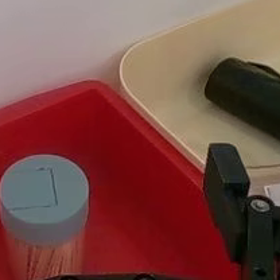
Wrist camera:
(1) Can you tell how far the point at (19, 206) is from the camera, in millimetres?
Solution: About 284 mm.
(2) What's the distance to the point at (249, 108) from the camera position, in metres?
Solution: About 0.461 m.
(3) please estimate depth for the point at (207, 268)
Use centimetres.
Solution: About 34.7 cm.
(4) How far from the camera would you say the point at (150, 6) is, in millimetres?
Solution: About 403 mm.
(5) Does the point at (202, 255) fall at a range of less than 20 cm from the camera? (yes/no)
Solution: No.
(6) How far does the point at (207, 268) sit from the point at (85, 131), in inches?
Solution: About 5.2 in.
